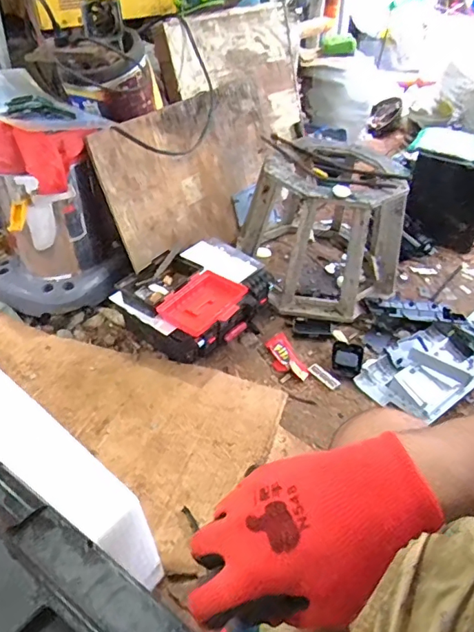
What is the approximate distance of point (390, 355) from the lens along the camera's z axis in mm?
1281

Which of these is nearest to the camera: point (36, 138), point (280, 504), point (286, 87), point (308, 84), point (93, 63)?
point (280, 504)

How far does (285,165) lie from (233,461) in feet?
2.488

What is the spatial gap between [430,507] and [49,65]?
138.2 centimetres

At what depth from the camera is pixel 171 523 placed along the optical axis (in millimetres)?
894

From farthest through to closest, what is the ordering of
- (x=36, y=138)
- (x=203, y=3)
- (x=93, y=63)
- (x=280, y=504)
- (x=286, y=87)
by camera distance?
(x=286, y=87), (x=203, y=3), (x=93, y=63), (x=36, y=138), (x=280, y=504)

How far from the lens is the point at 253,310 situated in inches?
52.33

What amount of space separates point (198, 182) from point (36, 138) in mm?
498

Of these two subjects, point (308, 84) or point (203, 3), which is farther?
point (308, 84)

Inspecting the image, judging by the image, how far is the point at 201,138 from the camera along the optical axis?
142.4 centimetres

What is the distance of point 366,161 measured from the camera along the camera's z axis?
1.391m

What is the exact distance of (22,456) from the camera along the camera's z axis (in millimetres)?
675

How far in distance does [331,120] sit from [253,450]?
1724 millimetres

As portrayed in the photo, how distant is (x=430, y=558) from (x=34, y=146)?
106.7 centimetres

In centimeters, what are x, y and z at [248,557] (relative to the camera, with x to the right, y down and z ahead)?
(0.7, 14.1, 28.6)

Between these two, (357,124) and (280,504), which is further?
(357,124)

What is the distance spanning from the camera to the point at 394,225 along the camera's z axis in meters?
1.352

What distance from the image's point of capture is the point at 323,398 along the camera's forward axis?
118.8cm

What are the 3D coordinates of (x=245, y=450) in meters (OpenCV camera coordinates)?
(0.018, 0.279, 1.021)

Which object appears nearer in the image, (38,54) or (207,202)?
(38,54)

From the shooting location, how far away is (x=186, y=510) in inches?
35.94

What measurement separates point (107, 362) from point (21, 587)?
78.6 cm

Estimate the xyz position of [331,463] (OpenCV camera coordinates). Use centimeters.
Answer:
(5.9, 9.1, 30.5)
